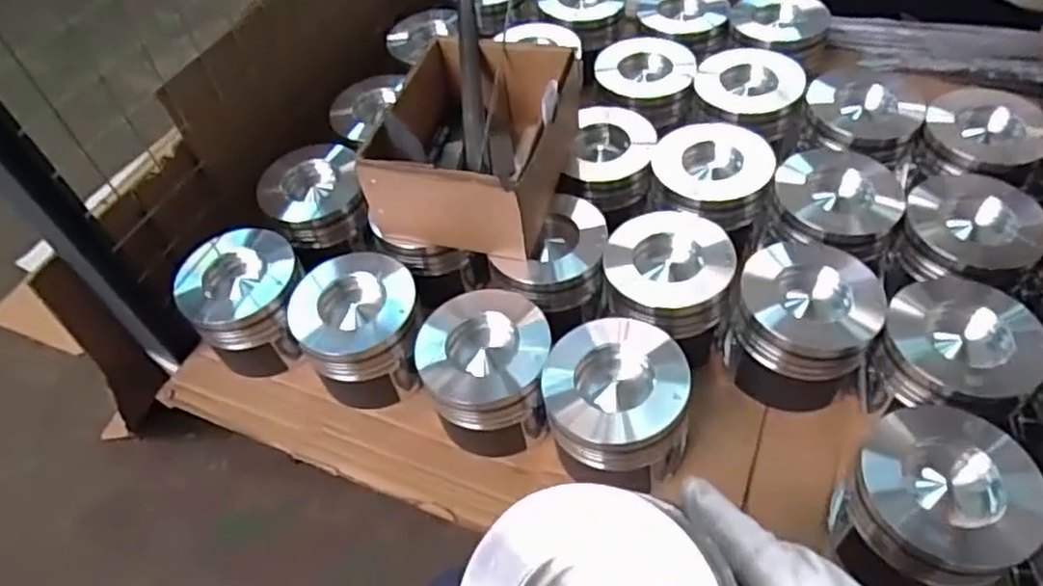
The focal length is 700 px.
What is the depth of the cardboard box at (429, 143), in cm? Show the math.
Edge pixels: (358, 149), (573, 149)
Actual size ≈ 20.5 cm
Size in the image = 573 - 358 = 215 px
Depth = focal length · actual size / size in the image = 700 · 20.5 / 215 = 66.7 cm
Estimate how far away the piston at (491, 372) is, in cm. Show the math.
Edge pixels: (484, 289), (484, 456)
Actual size ≈ 14.6 cm
Size in the image = 456 - 289 = 167 px
Depth = focal length · actual size / size in the image = 700 · 14.6 / 167 = 61.2 cm
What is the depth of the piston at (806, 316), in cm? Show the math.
Edge pixels: (800, 242), (800, 412)
Actual size ≈ 14.8 cm
Size in the image = 412 - 242 = 170 px
Depth = focal length · actual size / size in the image = 700 · 14.8 / 170 = 60.9 cm
